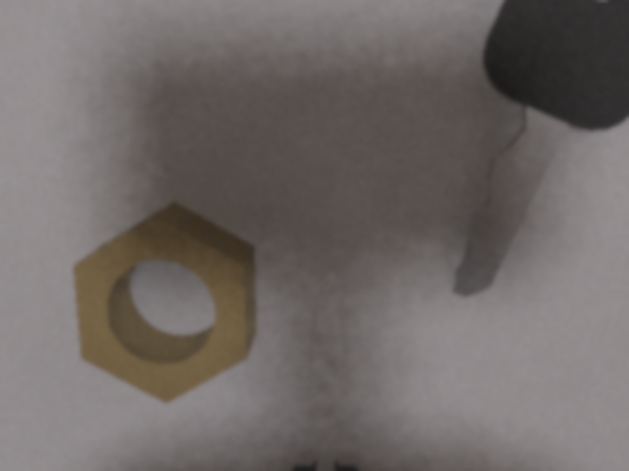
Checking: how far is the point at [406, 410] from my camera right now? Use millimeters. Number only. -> 140
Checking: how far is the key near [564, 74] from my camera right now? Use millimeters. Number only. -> 124
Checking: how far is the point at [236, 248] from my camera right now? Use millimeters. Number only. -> 128
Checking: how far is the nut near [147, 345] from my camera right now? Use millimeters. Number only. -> 132
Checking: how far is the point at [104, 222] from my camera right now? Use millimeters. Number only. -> 136
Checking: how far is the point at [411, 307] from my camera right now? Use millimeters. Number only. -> 136
